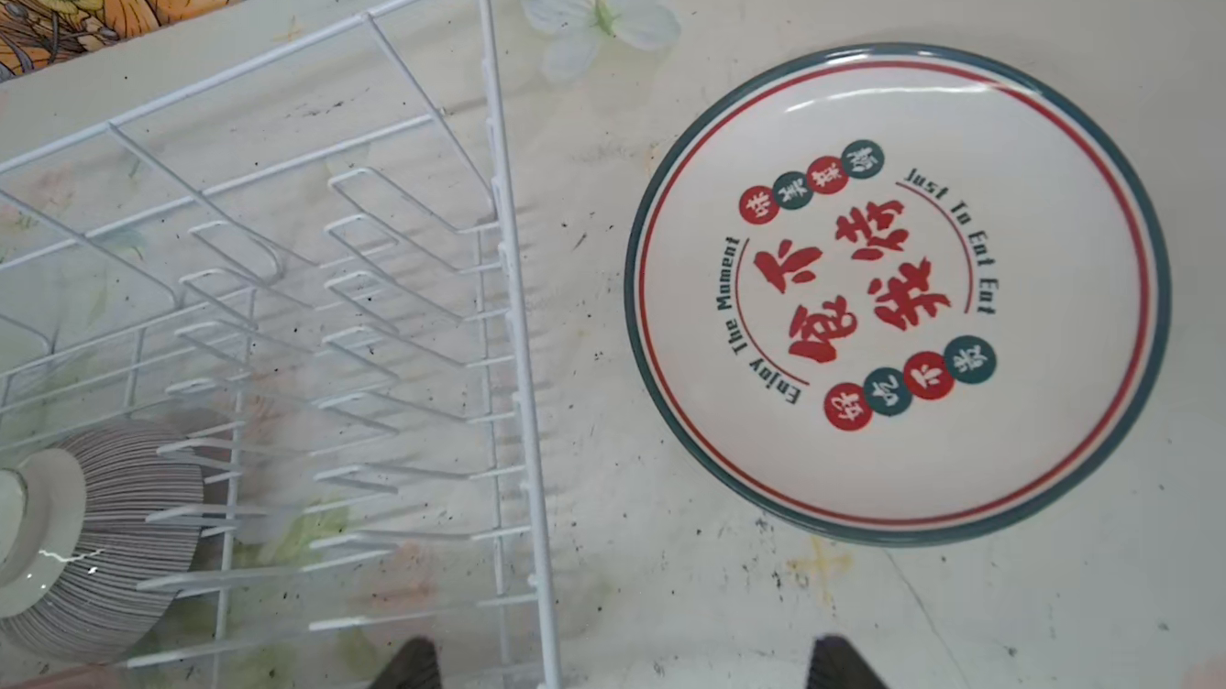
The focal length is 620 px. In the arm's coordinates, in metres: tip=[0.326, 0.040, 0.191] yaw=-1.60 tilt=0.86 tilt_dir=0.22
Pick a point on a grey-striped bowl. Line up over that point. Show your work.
Grey-striped bowl: at (83, 538)
Where the gripper would land: (740, 605)
Gap right in the picture ~ -0.287 m
Gap up in the picture ~ 0.029 m
Picture right, in the arm's axes = (cos(yaw), sin(yaw)) = (cos(-1.60), sin(-1.60)) = (-0.029, -1.000)
Picture up, in the arm's axes = (-sin(yaw), cos(yaw)) = (1.000, -0.029)
Move = gap right * picture right + gap up * picture up = -0.287 * (-0.029, -1.000) + 0.029 * (1.000, -0.029) = (0.037, 0.286) m
Target = tip + move = (0.326, 0.040) + (0.037, 0.286) = (0.363, 0.326) m
Length of the move = sqrt(0.037**2 + 0.286**2) = 0.288 m
Lined up before the move (within 0.02 m)? 0.288 >= 0.02, so no
